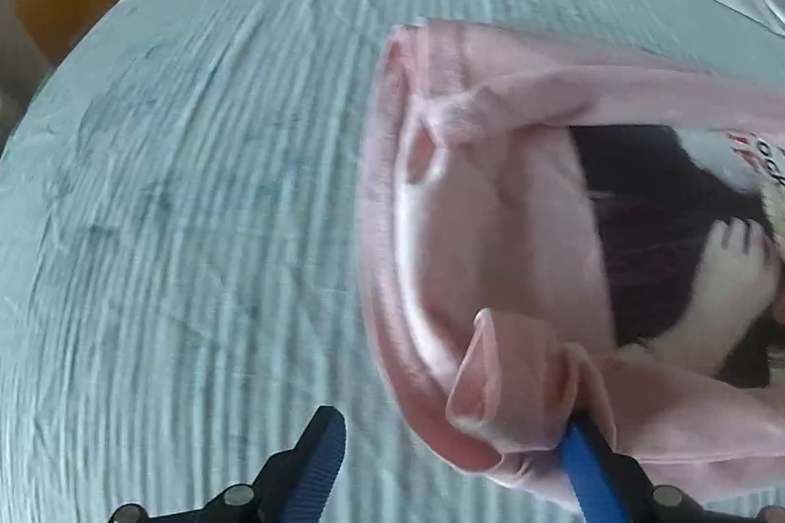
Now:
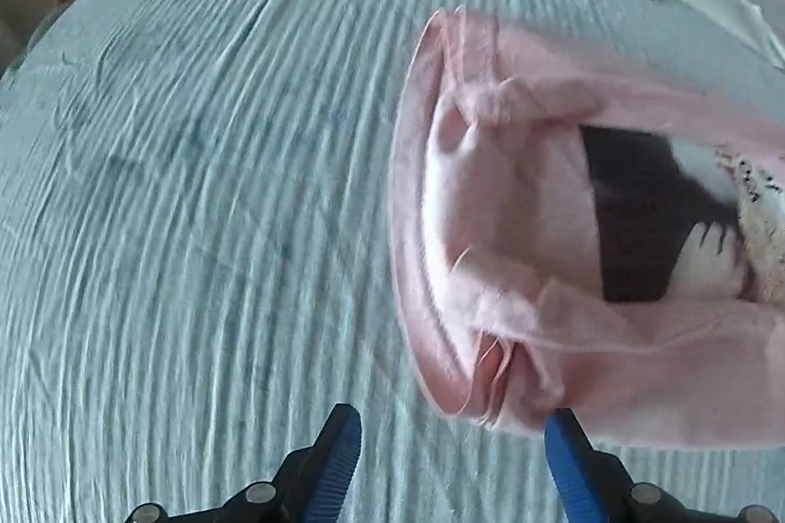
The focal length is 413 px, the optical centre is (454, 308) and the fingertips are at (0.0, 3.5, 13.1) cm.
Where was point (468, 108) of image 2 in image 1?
[434, 127]
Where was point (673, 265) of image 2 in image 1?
[693, 275]
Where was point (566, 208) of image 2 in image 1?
[561, 226]
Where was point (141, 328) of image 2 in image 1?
[126, 398]
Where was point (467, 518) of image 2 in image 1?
out of view
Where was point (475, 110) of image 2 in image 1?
[442, 127]
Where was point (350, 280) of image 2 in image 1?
[322, 338]
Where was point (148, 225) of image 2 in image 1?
[126, 293]
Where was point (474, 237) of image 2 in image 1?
[452, 274]
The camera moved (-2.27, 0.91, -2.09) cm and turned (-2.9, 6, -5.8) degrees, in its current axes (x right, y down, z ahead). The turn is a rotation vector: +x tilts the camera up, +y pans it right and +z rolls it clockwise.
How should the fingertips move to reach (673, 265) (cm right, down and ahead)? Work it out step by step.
Match in image 1: (693, 275)
Lens distortion: significant, but it mostly cancels in the depth
Without the rotation = (693, 275) rotated by (2.9, -6, 5.8) degrees = (642, 277)
Parallax in x = 642 - 673 = -31 px
Pixels from centre = 642 - 454 = 188 px
Depth = (focal length · move right - pixels from centre · move ahead) / parallax = (413 · (-2.27) - 188 · (-2.09)) / (-31) = (-937.51 - (-392.92)) / (-31) = -544.59 / (-31) = 17.6 cm
Right of the camera ≈ 10.4 cm
Down from the camera ≈ -2.1 cm
From the fingertips = (right, down, depth) - fingertips = (10.4, -2.1, 17.6) - (0.0, 3.5, 13.1) = (10.4, -5.6, 4.5) cm
If I closed now, would that point be between the fingertips? no
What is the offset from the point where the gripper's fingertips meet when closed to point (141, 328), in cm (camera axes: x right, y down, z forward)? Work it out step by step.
Match in image 1: (126, 398)
Lens distortion: too large to triangulate
Depth by eye ≈ 13.9 cm
Right of the camera ≈ -13.4 cm
Down from the camera ≈ 0.8 cm
From the fingertips = (right, down, depth) - fingertips = (-13.4, 0.8, 13.9) - (0.0, 3.5, 13.1) = (-13.4, -2.7, 0.8) cm
If I closed now, would that point be between the fingertips? no
